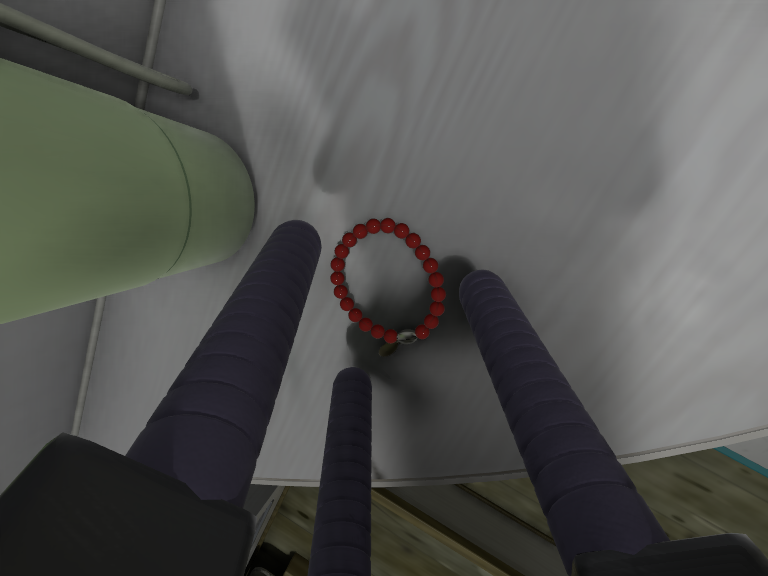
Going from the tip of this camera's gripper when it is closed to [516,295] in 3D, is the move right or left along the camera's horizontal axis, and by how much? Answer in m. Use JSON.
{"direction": "right", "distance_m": 0.059}

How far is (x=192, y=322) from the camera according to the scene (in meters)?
0.198

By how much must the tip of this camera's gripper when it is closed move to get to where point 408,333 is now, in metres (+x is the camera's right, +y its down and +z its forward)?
(0.014, 0.015, 0.019)

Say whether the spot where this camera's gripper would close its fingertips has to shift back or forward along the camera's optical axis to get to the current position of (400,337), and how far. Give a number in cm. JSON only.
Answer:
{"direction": "forward", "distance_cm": 2.0}

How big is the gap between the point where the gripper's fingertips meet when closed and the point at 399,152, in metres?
0.064

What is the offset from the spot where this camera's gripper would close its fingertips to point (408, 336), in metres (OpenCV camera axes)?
(0.014, 0.016, 0.018)

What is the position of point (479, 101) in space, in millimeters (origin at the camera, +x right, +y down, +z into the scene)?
(37, -73, 137)

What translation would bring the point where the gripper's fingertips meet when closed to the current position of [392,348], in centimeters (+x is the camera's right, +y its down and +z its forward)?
(0.7, 2.3, 2.4)

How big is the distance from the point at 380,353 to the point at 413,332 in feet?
0.065

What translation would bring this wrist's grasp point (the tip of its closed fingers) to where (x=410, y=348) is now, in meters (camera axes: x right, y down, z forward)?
(0.015, 0.023, 0.026)

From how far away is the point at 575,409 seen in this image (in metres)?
0.074

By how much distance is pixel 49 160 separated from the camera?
8.4cm

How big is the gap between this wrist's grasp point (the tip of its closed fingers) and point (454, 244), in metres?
0.042

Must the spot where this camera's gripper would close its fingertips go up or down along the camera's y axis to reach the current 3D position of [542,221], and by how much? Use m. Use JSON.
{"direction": "up", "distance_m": 0.032}

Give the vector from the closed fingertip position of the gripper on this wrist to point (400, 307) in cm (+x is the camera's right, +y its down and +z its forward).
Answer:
(1.0, 0.3, 2.3)

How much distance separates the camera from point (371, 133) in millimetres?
151

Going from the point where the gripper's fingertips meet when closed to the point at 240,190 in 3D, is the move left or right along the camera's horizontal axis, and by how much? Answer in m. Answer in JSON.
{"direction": "left", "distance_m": 0.062}

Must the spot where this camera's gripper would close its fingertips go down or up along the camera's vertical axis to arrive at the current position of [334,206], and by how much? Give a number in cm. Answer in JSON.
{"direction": "up", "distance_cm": 4.3}
